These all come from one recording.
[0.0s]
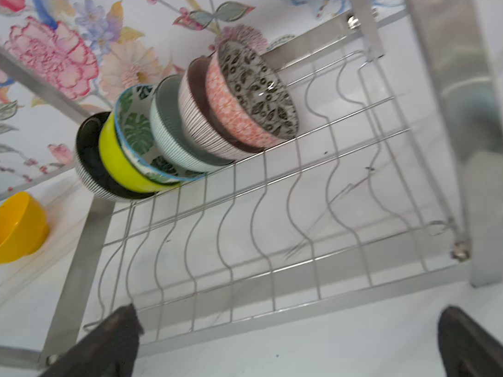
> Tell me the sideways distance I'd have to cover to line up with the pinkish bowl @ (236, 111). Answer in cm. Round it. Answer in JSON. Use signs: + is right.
{"right_cm": -4}
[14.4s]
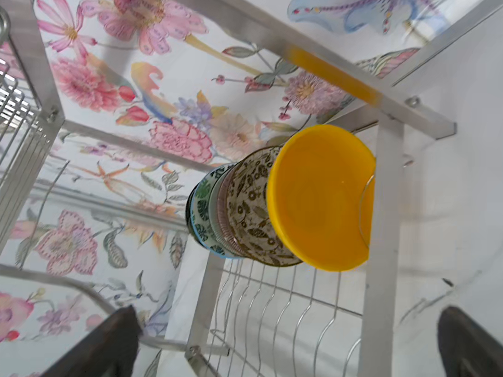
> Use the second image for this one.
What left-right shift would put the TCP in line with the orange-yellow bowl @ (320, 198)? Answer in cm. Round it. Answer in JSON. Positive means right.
{"right_cm": 3}
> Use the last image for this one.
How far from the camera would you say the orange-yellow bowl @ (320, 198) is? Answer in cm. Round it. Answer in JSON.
{"answer_cm": 26}
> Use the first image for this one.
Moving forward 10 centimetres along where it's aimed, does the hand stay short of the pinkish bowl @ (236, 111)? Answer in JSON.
{"answer": true}
